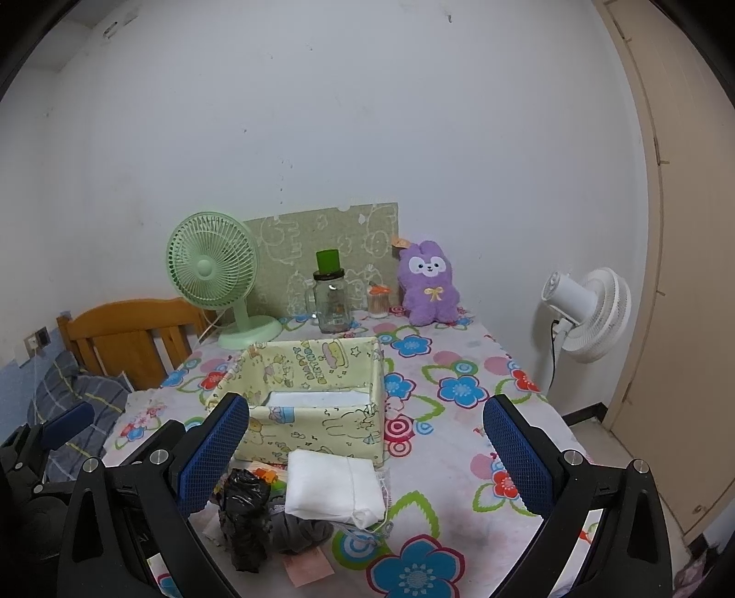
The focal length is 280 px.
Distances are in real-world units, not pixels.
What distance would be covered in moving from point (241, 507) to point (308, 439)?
0.106 metres

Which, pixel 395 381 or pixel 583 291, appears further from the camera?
pixel 583 291

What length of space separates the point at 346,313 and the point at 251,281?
0.226 m

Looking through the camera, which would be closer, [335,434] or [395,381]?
[335,434]

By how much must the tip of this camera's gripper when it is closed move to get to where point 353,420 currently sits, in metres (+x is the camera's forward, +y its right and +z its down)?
(0.132, -0.013, 0.065)

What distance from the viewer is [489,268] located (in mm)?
761

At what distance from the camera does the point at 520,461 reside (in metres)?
0.073

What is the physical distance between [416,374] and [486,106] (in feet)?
2.437

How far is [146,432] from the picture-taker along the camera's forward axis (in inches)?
13.39

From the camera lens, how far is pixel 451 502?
0.237 meters

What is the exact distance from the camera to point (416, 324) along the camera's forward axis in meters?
0.648

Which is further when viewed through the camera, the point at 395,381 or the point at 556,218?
the point at 556,218

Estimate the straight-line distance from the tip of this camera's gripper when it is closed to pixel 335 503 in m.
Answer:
0.151

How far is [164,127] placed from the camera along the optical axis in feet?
1.803

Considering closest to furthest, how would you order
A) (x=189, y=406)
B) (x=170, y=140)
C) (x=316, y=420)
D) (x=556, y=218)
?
1. (x=316, y=420)
2. (x=189, y=406)
3. (x=170, y=140)
4. (x=556, y=218)

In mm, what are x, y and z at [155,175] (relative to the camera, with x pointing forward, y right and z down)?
(607, -641, -426)

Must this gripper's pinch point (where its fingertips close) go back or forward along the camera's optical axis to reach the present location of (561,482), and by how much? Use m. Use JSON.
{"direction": "back", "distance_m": 0.075}

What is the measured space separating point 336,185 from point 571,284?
2.229ft

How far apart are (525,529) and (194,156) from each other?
1015 millimetres

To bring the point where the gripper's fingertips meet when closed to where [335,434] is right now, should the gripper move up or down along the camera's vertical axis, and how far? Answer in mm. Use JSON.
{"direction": "down", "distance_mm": 87}

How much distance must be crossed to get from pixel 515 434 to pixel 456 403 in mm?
330

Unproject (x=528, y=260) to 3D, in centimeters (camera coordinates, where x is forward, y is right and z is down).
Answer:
(75.4, 50.1, -16.7)

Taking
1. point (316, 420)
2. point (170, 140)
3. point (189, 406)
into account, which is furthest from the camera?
point (170, 140)

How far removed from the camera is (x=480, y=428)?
329 millimetres

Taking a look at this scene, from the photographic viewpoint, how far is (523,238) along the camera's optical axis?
73.0 cm

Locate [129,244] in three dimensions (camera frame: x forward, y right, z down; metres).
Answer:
(0.673, -0.782, -0.233)

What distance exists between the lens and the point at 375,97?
580 millimetres
